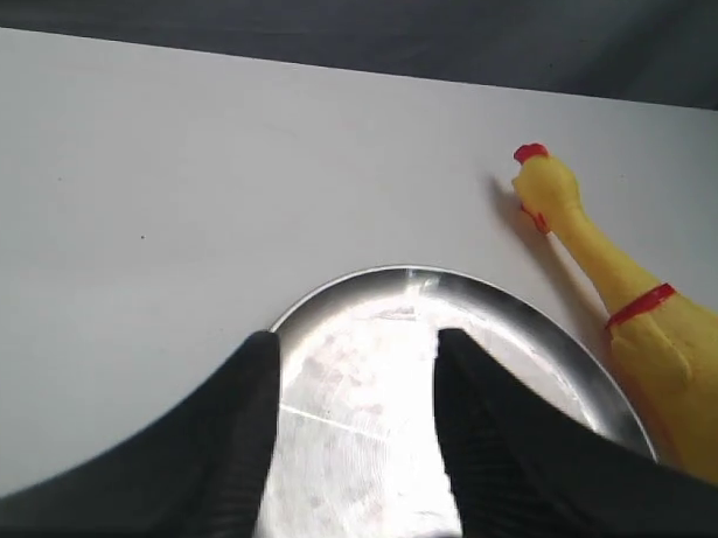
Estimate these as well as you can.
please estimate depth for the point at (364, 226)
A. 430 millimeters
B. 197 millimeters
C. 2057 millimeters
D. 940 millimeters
A. 430 millimeters
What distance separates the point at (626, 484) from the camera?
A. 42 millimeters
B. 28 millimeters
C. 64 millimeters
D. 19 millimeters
C. 64 millimeters
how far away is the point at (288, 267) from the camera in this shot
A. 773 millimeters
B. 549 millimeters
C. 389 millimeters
C. 389 millimeters
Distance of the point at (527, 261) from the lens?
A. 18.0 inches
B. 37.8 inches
A. 18.0 inches
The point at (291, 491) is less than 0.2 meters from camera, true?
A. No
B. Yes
A. No
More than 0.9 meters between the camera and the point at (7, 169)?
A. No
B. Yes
A. No
